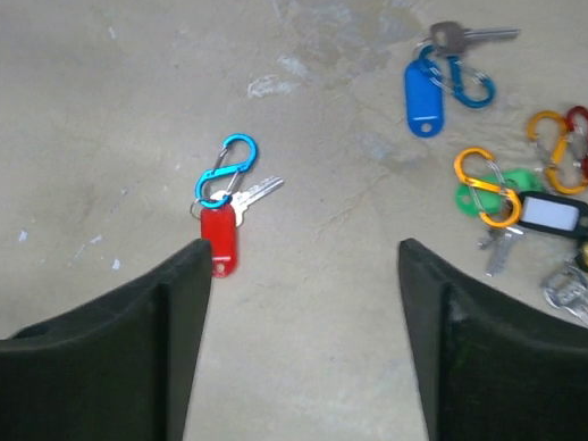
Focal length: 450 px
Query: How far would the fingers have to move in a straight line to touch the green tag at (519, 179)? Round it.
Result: ~0.17 metres
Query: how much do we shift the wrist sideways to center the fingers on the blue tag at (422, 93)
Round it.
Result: right 0.07 metres
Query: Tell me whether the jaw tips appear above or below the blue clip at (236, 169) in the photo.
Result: below
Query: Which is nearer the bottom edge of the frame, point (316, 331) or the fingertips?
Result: point (316, 331)
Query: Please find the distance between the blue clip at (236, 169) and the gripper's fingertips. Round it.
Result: ~0.14 metres
